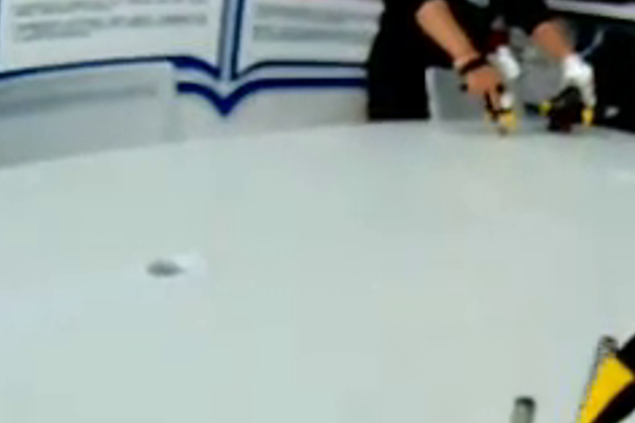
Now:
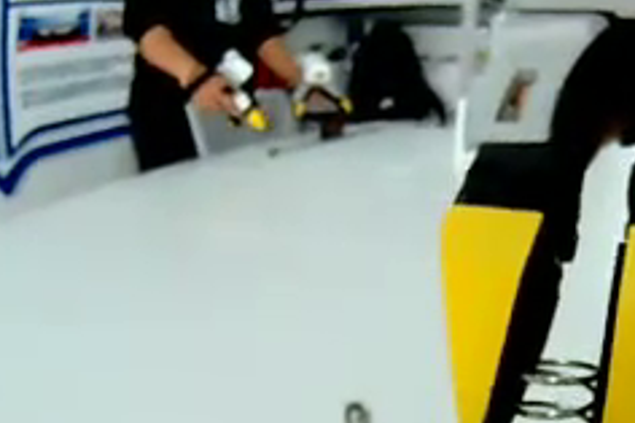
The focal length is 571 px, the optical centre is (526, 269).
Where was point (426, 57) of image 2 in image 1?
out of view
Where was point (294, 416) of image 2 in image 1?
[529, 351]
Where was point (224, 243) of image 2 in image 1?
[463, 200]
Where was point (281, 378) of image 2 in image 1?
[518, 319]
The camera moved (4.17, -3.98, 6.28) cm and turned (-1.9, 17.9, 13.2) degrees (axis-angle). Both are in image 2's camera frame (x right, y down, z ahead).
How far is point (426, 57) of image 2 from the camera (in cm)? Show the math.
Match in image 1: out of view, so can't triangulate
Depth ~ 245.0 cm
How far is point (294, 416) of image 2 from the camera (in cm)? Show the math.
Match in image 1: (529, 351)
Lens distortion: too large to triangulate
Depth ~ 37.1 cm
